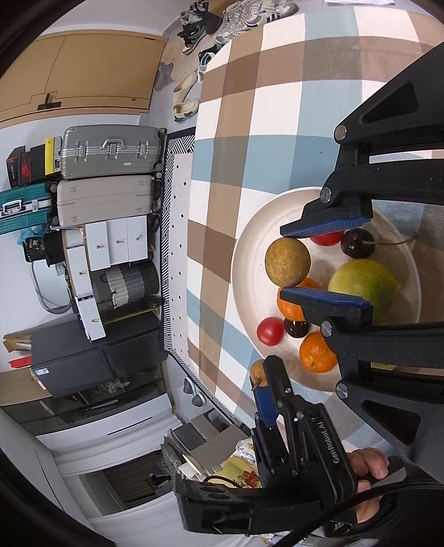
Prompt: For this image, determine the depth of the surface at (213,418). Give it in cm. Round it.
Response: ~185cm.

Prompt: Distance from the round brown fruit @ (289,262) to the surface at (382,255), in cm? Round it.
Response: ~11cm.

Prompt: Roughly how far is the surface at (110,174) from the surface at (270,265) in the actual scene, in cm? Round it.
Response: ~160cm.

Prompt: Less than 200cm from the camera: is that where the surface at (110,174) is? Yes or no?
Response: Yes.

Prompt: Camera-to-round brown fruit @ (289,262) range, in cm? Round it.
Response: ~12cm.

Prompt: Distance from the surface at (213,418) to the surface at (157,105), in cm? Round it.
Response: ~338cm.

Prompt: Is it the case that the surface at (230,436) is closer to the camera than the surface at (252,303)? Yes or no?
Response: No.

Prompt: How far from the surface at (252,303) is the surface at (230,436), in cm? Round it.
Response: ~146cm.

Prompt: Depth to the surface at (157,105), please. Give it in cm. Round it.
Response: ~156cm.

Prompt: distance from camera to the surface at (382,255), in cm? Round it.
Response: ~15cm.

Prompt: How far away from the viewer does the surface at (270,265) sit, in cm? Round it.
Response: ~12cm.

